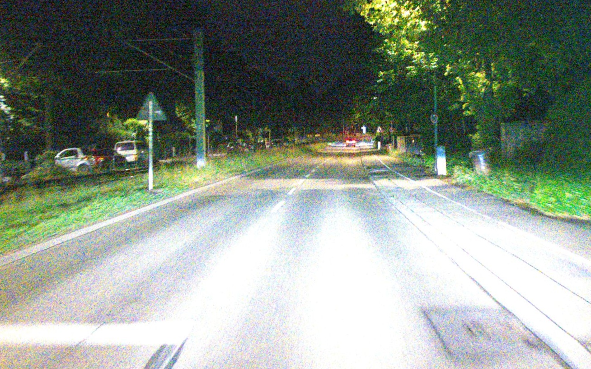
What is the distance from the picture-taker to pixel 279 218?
48.4 feet

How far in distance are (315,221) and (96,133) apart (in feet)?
185

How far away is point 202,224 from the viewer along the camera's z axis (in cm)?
1389

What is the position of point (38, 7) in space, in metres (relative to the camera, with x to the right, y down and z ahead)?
(-13.34, -8.79, 38.46)

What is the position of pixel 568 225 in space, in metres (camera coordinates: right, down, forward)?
(4.49, 0.64, 11.80)

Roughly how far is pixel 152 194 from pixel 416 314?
44.8ft

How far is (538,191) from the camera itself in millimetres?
14827

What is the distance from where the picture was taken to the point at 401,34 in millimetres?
28010

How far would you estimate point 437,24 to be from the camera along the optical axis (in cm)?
2473

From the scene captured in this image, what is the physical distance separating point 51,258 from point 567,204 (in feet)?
28.9

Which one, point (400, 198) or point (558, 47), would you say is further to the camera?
point (558, 47)

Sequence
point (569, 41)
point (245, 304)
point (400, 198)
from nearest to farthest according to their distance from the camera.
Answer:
1. point (245, 304)
2. point (400, 198)
3. point (569, 41)

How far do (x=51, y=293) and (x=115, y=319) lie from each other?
141 centimetres

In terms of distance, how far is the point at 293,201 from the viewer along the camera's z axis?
62.5 feet

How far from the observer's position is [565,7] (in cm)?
2303

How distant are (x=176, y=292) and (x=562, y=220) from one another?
7555 mm

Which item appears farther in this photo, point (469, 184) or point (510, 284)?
point (469, 184)

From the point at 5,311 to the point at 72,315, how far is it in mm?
673

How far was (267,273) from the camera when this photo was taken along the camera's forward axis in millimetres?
8637

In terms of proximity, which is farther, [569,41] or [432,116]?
[432,116]

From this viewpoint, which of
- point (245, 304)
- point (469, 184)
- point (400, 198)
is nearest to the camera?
point (245, 304)

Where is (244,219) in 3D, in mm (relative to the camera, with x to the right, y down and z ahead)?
(-1035, 665, 14914)

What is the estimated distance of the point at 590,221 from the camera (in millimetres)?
12172
